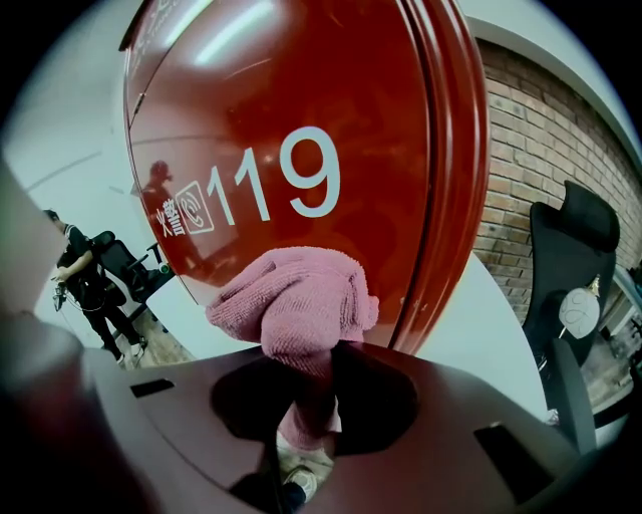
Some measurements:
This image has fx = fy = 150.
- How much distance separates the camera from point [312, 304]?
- The camera is 2.9 in from point [312, 304].
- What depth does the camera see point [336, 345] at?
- That's 3.3 in.
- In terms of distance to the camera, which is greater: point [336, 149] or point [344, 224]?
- That would be point [344, 224].
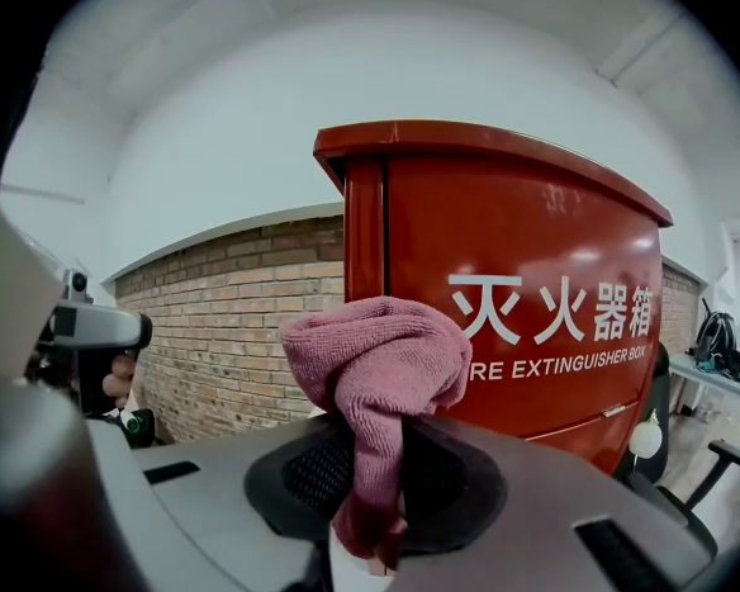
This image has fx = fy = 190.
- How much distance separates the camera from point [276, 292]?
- The camera is 26.7 in from point [276, 292].
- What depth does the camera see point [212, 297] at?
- That's 28.3 in.
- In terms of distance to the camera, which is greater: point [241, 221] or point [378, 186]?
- That would be point [241, 221].
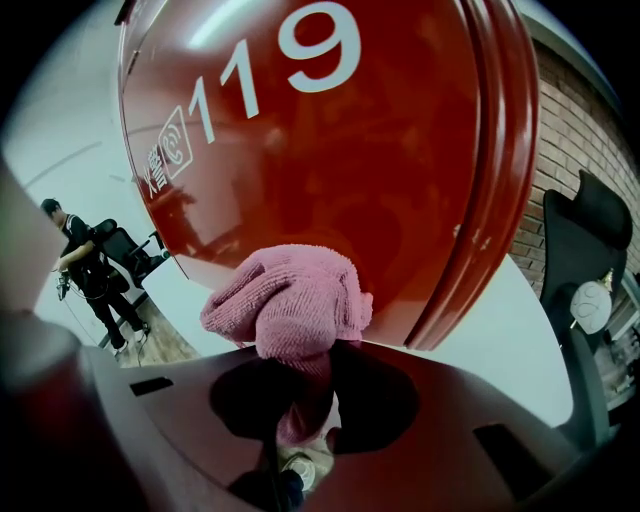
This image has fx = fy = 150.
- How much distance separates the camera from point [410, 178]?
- The camera is 2.5 in from point [410, 178].
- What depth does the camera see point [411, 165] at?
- That's 2.4 in.
